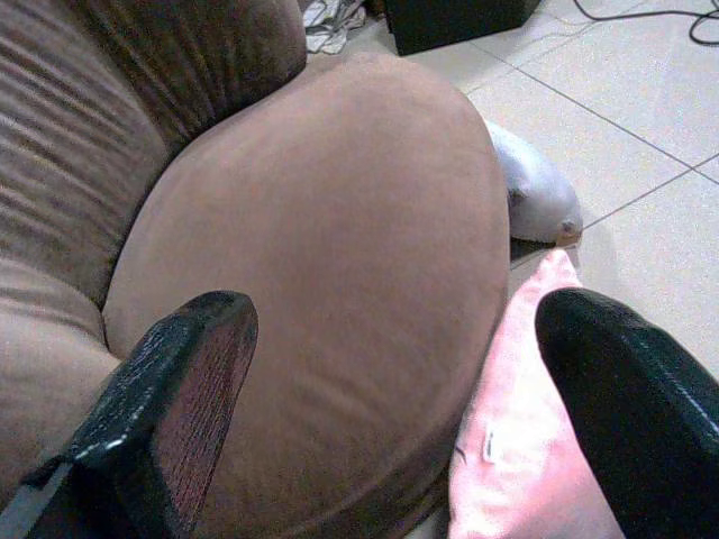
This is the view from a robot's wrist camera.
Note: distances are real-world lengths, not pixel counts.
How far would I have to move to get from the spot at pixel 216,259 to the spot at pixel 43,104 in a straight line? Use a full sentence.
A string stretched from the spot at pixel 216,259 to the spot at pixel 43,104 would measure 12.1 inches.
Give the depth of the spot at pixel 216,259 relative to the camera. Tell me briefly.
The spot at pixel 216,259 sits 21.2 inches from the camera.
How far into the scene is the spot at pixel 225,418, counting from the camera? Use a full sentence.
The scene depth at the spot at pixel 225,418 is 3.5 inches.
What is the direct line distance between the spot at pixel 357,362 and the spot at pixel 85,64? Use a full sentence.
The 3D distance between the spot at pixel 357,362 and the spot at pixel 85,64 comes to 22.4 inches.
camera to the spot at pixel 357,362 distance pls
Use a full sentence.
The distance from the camera to the spot at pixel 357,362 is 16.5 inches.
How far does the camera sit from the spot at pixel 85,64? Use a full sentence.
The range from the camera to the spot at pixel 85,64 is 25.0 inches.
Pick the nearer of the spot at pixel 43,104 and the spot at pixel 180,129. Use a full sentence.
Measured from the camera, the closer of the spot at pixel 43,104 and the spot at pixel 180,129 is the spot at pixel 43,104.
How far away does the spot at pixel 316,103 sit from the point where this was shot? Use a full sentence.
The image puts the spot at pixel 316,103 at a depth of 26.9 inches.
